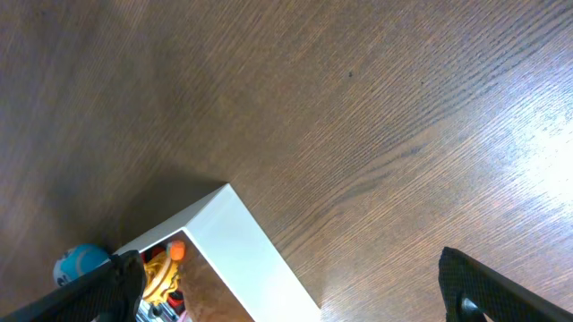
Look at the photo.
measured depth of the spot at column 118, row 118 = 318 mm
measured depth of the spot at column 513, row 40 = 221 mm
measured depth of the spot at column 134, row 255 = 91 mm
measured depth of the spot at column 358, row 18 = 239 mm
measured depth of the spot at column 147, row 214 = 350 mm
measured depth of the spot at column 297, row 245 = 319 mm
